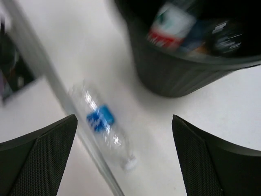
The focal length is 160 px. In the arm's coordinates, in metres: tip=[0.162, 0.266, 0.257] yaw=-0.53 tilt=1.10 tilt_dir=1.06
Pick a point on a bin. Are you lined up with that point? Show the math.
Bin: pixel (171, 77)
Going straight down, the gripper lands at: (133, 128)
Error right in the image: about 0.060 m
Error up in the image: about 0.062 m
Image right, in the arm's axes = (cos(yaw), sin(yaw)) = (cos(-0.53), sin(-0.53)) = (0.863, -0.506)
Image up, in the arm's axes = (-sin(yaw), cos(yaw)) = (0.506, 0.863)
Move = error right * image right + error up * image up = 0.060 * (0.863, -0.506) + 0.062 * (0.506, 0.863) = (0.083, 0.023) m
New position = tip + move = (0.162, 0.266) + (0.083, 0.023) = (0.245, 0.289) m
Distance to move = sqrt(0.083^2 + 0.023^2) = 0.086 m
Lined up (within 0.02 m)? 0.086 >= 0.02, so no
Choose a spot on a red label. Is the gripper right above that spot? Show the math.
Red label: pixel (169, 25)
Going straight down, the gripper lands at: (133, 128)
Error right in the image: about 0.068 m
Error up in the image: about 0.170 m
Image right, in the arm's axes = (cos(yaw), sin(yaw)) = (cos(-0.53), sin(-0.53)) = (0.863, -0.506)
Image up, in the arm's axes = (-sin(yaw), cos(yaw)) = (0.506, 0.863)
Move = error right * image right + error up * image up = 0.068 * (0.863, -0.506) + 0.170 * (0.506, 0.863) = (0.145, 0.112) m
New position = tip + move = (0.162, 0.266) + (0.145, 0.112) = (0.307, 0.378) m
Distance to move = sqrt(0.145^2 + 0.112^2) = 0.183 m
Lined up (within 0.02 m)? 0.183 >= 0.02, so no
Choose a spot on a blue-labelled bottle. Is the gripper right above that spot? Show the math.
Blue-labelled bottle: pixel (102, 122)
Going straight down, the gripper lands at: (133, 128)
Error right in the image: about -0.064 m
Error up in the image: about 0.010 m
Image right, in the arm's axes = (cos(yaw), sin(yaw)) = (cos(-0.53), sin(-0.53)) = (0.863, -0.506)
Image up, in the arm's axes = (-sin(yaw), cos(yaw)) = (0.506, 0.863)
Move = error right * image right + error up * image up = -0.064 * (0.863, -0.506) + 0.010 * (0.506, 0.863) = (-0.050, 0.041) m
New position = tip + move = (0.162, 0.266) + (-0.050, 0.041) = (0.112, 0.307) m
Distance to move = sqrt((-0.050)^2 + 0.041^2) = 0.065 m
Lined up (within 0.02 m)? 0.065 >= 0.02, so no
